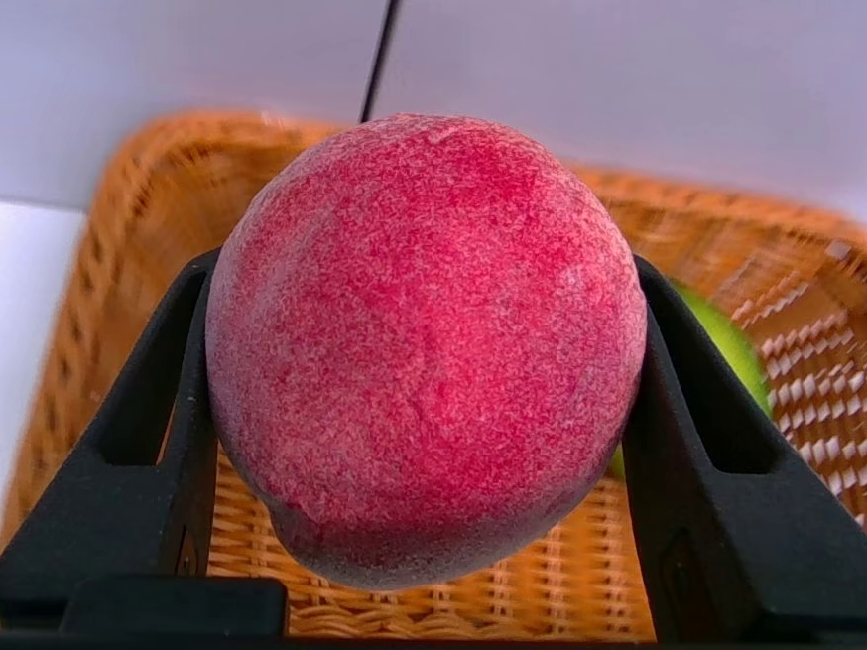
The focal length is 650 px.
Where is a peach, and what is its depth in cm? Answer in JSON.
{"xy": [425, 304], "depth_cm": 8.6}
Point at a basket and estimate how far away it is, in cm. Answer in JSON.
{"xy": [808, 284], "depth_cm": 26.1}
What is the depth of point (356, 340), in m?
0.086
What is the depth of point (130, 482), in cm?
8.2
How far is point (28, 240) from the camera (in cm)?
29.6
